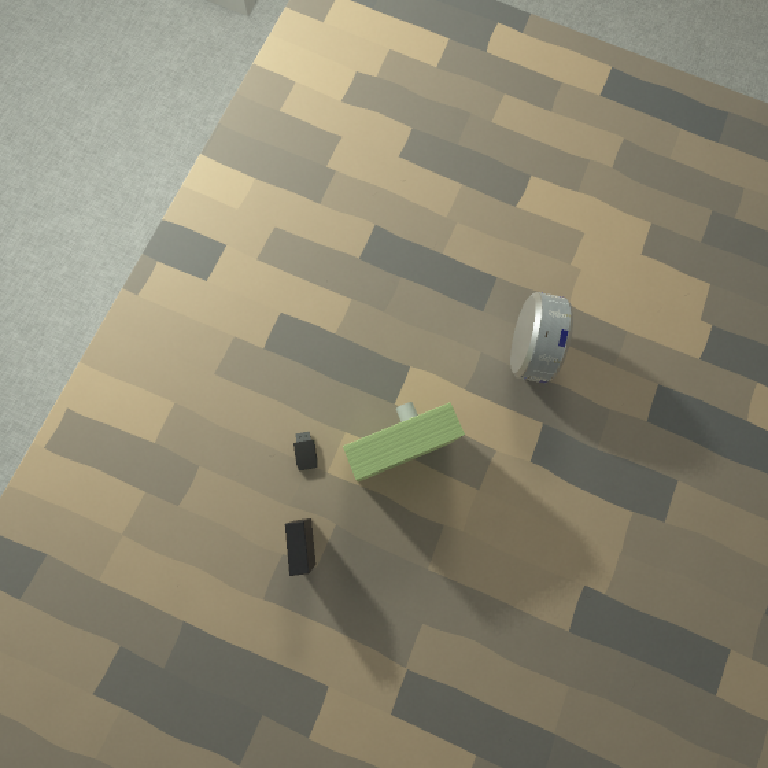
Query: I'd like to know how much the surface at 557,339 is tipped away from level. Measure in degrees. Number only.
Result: 18
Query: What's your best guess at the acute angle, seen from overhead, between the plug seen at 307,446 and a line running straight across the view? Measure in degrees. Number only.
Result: 79
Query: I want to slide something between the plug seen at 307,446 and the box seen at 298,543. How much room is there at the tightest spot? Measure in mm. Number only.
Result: 47
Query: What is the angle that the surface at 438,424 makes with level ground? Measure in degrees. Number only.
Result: 0
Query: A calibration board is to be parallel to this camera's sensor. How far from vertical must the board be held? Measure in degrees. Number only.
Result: 78
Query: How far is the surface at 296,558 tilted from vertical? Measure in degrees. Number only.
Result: 90
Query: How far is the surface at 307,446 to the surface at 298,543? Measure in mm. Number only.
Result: 102
